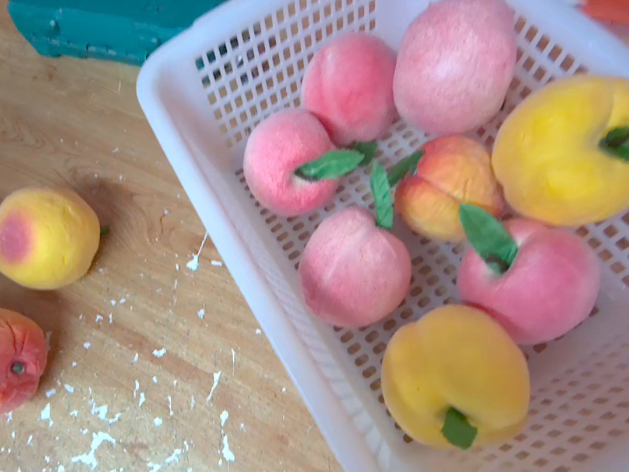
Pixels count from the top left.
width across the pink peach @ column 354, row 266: 6.9 centimetres
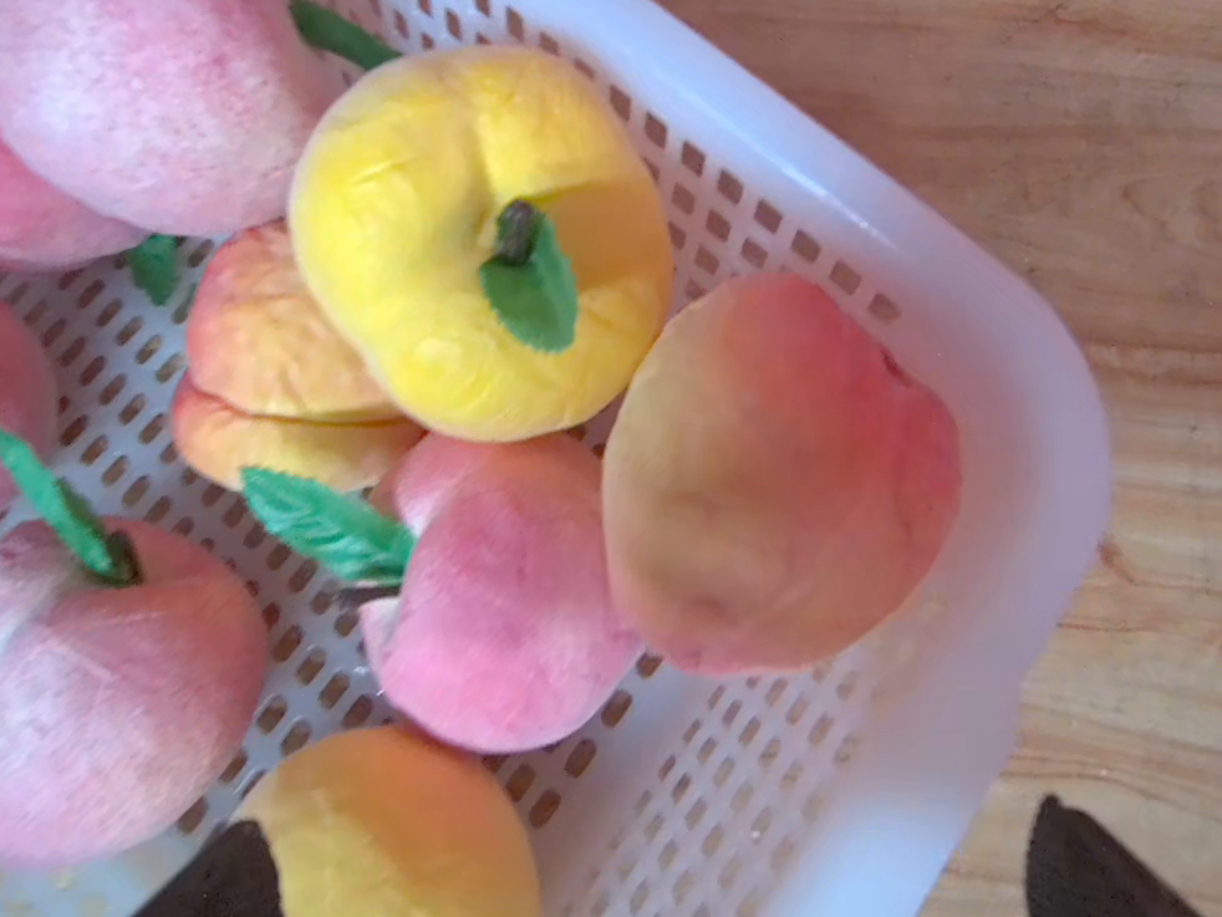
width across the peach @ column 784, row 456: 6.8 centimetres
